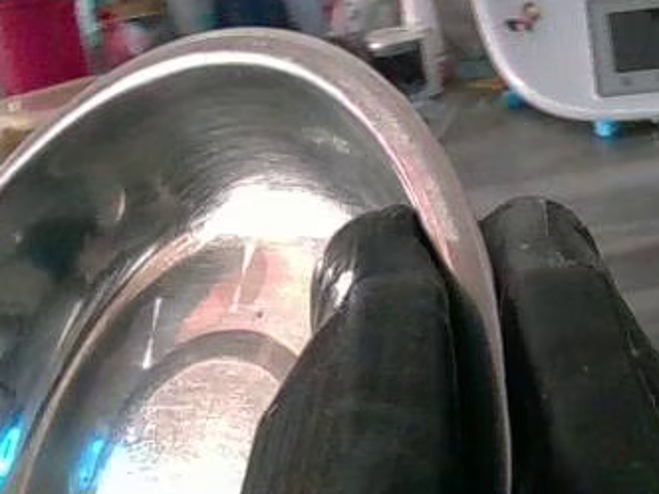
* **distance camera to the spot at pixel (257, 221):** 164 mm.
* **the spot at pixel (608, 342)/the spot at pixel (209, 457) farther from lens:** The spot at pixel (209, 457).
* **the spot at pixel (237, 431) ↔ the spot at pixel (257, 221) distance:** 41 mm.
